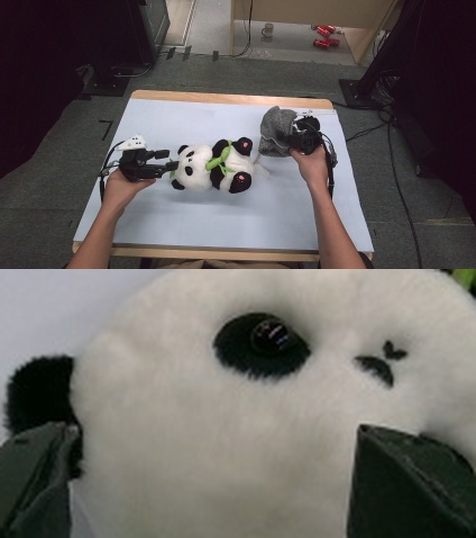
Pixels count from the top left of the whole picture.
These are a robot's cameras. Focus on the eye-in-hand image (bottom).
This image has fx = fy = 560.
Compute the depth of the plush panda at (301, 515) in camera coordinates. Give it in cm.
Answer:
13.0 cm
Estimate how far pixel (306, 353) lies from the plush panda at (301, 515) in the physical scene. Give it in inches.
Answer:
1.6 in
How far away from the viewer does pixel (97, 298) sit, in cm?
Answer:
28.3 cm
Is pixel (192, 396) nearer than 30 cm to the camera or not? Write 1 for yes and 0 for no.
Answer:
1
